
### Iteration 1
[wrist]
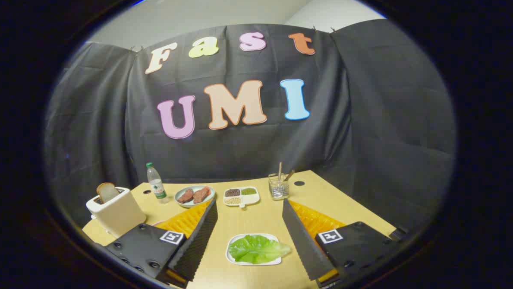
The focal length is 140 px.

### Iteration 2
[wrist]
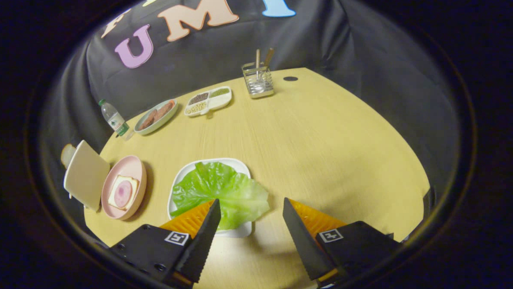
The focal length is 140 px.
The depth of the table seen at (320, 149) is 23.6 cm.
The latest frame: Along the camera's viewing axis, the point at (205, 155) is 27.9 cm out.
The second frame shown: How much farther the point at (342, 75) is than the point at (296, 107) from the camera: 25.3 cm.
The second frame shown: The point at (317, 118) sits 30.1 cm from the camera.
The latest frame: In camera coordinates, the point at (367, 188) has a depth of 15.9 cm.
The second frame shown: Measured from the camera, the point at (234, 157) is 26.2 cm away.
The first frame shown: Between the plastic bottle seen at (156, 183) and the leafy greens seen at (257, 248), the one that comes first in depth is the leafy greens.
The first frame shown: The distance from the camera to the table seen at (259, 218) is 46.0 cm.
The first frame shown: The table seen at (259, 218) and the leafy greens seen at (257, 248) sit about 18.3 cm from each other.
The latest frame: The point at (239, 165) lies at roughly 23.5 cm from the camera.
